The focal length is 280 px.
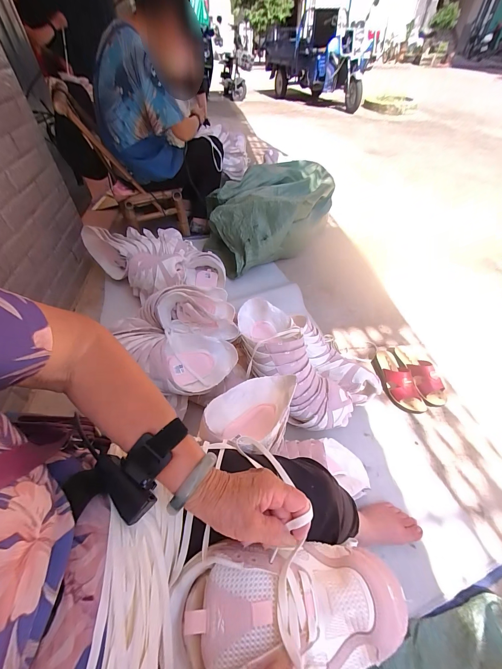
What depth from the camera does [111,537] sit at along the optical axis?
266 mm

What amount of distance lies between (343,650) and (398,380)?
0.724 metres

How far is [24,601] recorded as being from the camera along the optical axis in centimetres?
17.3

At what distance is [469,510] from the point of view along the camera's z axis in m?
0.688

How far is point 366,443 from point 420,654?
391mm

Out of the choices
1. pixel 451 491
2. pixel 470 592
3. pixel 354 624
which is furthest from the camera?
pixel 451 491

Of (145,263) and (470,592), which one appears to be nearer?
(470,592)

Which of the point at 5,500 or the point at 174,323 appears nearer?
the point at 5,500

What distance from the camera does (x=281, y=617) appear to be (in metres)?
0.250

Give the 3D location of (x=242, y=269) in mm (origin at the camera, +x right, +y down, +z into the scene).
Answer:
(-36, -280, 1200)

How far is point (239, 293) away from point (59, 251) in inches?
27.19

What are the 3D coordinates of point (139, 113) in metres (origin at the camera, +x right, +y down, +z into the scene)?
(-0.420, -0.830, 1.054)

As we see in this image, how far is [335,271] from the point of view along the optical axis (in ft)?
4.222

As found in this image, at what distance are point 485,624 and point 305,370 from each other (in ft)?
1.981

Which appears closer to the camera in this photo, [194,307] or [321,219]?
[194,307]

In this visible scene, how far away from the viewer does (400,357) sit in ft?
3.195

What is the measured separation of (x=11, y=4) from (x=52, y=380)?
1.756 metres

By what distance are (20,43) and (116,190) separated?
70.2 cm

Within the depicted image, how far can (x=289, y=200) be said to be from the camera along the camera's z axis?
3.710 ft

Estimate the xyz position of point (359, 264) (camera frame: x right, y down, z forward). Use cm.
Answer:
(50.7, -32.7, 130.7)

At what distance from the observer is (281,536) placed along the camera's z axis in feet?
0.904

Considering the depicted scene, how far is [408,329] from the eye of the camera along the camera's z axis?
3.607 feet

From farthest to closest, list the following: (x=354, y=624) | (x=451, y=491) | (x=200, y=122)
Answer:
1. (x=200, y=122)
2. (x=451, y=491)
3. (x=354, y=624)
